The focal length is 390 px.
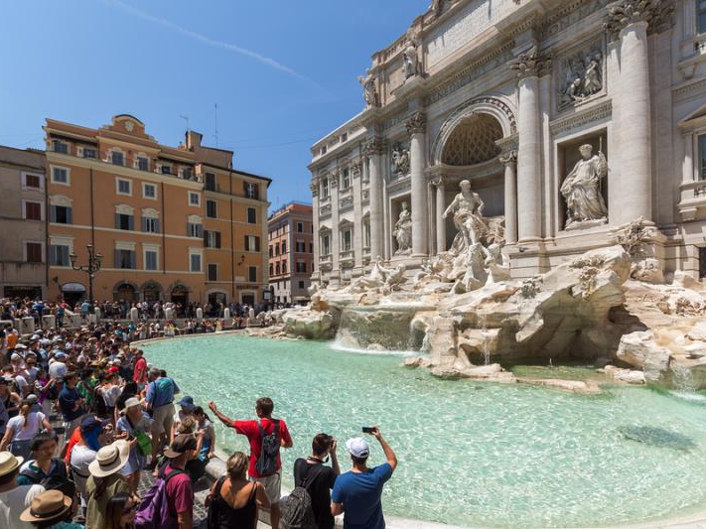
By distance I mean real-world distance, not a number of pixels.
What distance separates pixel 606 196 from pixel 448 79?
34.2 ft

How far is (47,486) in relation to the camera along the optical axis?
281 cm

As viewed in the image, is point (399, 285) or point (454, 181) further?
point (454, 181)

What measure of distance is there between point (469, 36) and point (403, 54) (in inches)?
171

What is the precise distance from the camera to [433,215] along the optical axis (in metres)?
22.2

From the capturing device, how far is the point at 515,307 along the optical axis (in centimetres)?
1042

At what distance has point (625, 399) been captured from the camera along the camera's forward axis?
701 cm

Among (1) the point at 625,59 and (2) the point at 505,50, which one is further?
(2) the point at 505,50

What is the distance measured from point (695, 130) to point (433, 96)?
12.6 m

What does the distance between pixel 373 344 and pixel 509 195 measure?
390 inches

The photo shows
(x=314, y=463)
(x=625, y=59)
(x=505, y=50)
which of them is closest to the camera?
(x=314, y=463)

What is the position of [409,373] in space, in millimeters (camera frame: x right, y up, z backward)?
(1413, -2715, -9547)

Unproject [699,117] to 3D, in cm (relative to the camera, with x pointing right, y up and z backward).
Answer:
(1139, 483, -1246)

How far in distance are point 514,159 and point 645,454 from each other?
15.1 metres

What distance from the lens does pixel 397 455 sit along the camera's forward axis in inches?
202

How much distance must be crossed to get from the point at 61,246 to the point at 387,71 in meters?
25.8

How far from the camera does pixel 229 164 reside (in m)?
39.8

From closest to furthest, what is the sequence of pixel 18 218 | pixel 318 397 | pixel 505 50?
pixel 318 397, pixel 505 50, pixel 18 218

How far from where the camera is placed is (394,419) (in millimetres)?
6406

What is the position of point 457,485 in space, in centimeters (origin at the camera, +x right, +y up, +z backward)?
(120, -254, -439)

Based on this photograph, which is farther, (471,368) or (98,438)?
(471,368)

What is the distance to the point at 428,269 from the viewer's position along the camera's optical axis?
19062 millimetres

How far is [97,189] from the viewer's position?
28.9m
